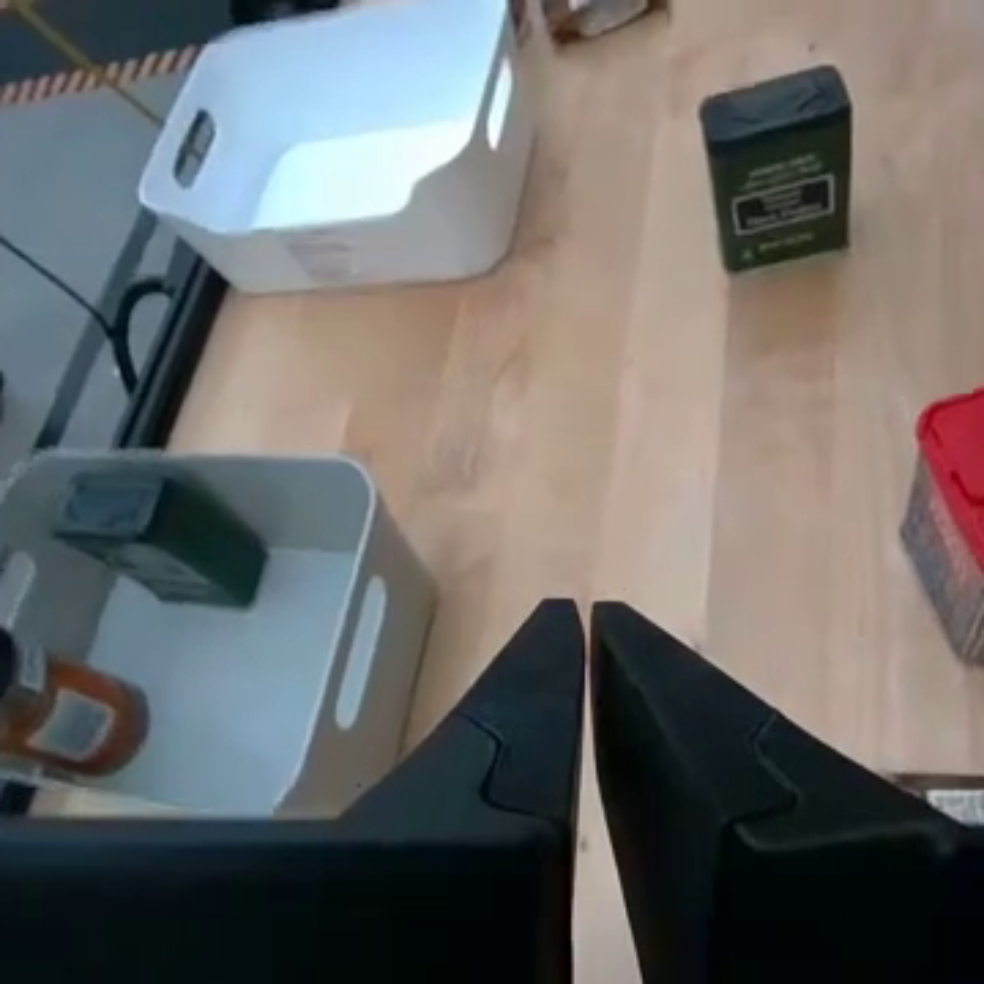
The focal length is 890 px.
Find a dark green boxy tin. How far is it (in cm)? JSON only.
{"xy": [774, 124], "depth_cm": 35.5}
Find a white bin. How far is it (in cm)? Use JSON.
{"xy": [277, 679], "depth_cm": 39.8}
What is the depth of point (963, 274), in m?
0.389
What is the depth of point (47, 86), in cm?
248.8
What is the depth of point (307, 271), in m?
0.494
